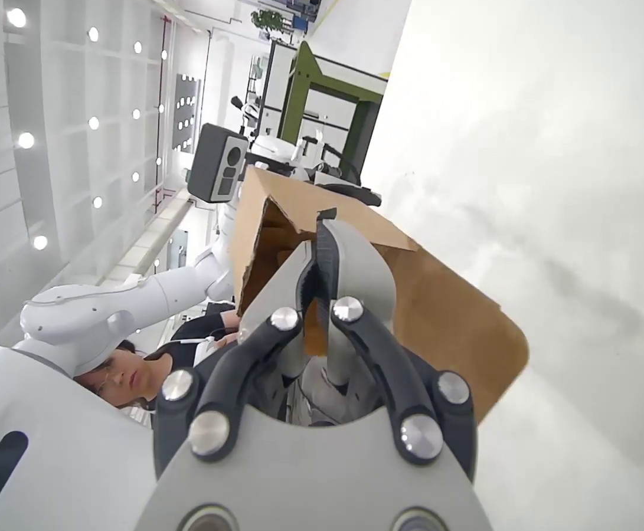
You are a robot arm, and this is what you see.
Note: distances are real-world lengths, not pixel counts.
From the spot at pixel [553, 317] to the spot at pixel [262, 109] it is 157 cm.
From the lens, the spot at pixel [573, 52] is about 20 cm away.
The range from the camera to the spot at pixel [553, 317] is 22 cm.
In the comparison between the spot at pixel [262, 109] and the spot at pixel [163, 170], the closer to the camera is the spot at pixel [262, 109].
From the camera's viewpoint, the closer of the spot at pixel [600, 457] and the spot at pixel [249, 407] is the spot at pixel [249, 407].
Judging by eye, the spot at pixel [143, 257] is 493 cm from the camera.
